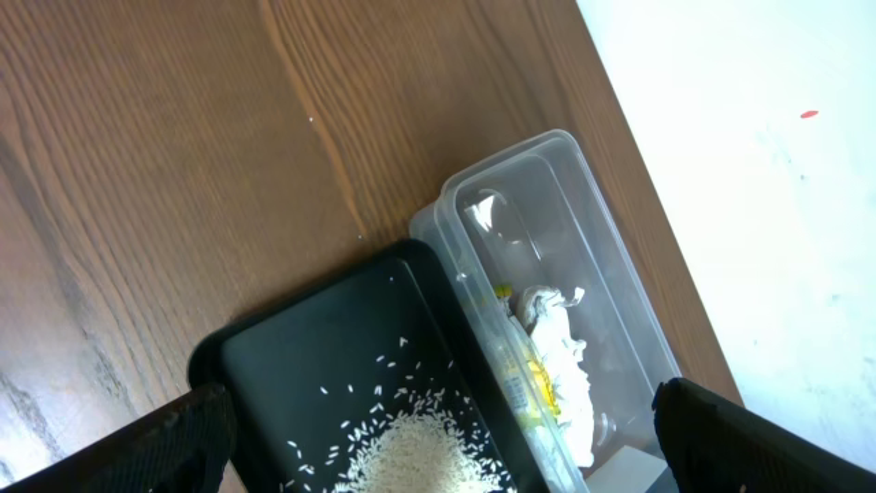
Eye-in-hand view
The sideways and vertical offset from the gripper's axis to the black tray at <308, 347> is 10 cm left and 14 cm down.
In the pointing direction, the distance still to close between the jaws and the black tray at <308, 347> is 20 cm.
